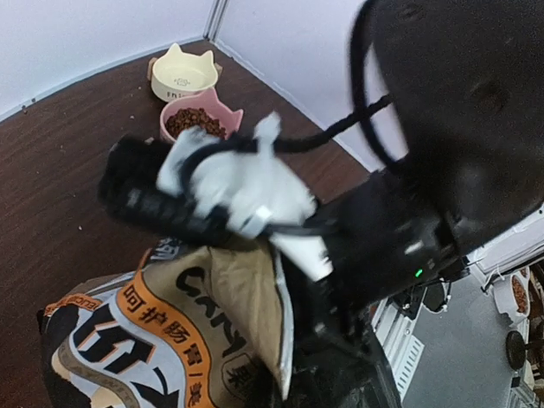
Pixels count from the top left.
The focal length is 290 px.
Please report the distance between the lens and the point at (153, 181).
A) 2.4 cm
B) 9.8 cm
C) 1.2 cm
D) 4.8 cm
B)
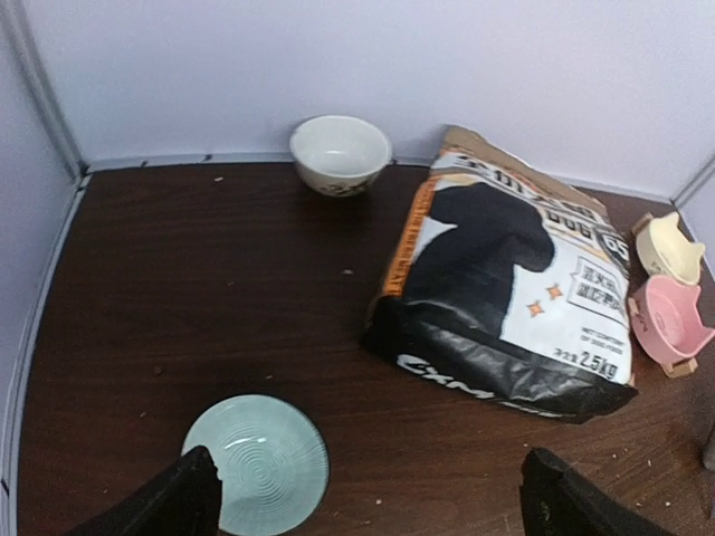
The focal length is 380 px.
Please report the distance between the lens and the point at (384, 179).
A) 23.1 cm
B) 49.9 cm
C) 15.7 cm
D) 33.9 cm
B)
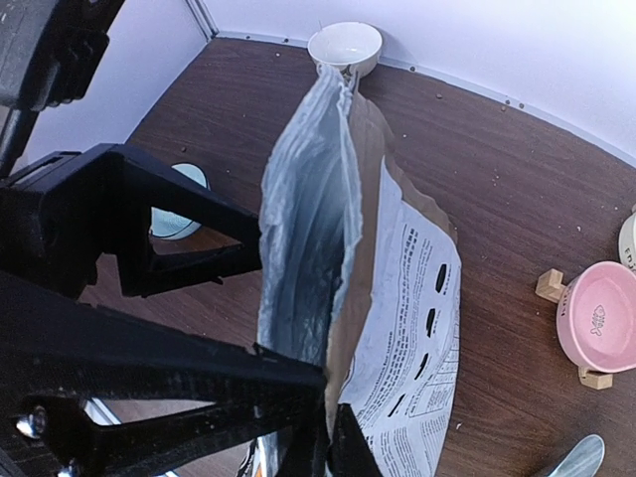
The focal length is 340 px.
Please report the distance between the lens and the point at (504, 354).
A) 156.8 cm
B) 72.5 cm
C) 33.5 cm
C)
